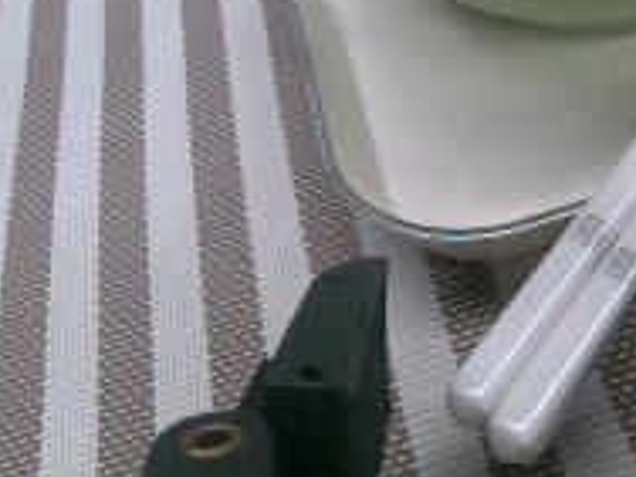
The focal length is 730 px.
The depth of the spot at pixel (441, 255) is 13.9 cm.
Of the spot at pixel (211, 241) and the spot at pixel (471, 292), the more remote from the camera is the spot at pixel (211, 241).
Going straight from the spot at pixel (471, 292) to the spot at pixel (441, 255) covers 0.9 cm.
Along the camera's viewing axis, the spot at pixel (306, 191) is 16.2 cm out.
The camera is separated from the spot at pixel (15, 177) by 19.3 cm.
The 3D distance between the spot at pixel (15, 177) and the spot at pixel (306, 191) comes to 7.7 cm.
The distance between the lens and the spot at pixel (505, 339) is 8.8 cm.
